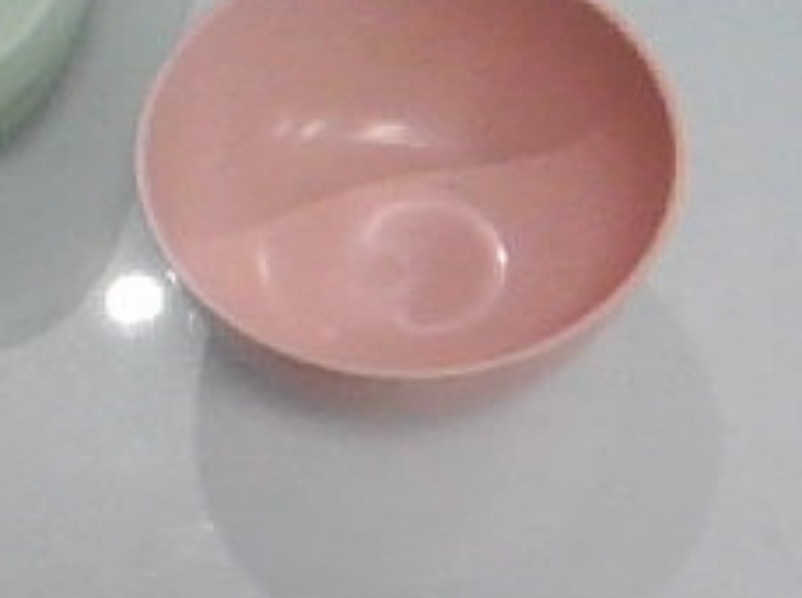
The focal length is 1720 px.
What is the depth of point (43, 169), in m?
0.494
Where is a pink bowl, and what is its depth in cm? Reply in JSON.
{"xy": [415, 148], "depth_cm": 47.5}
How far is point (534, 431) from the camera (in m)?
0.450
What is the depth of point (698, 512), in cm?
43.6
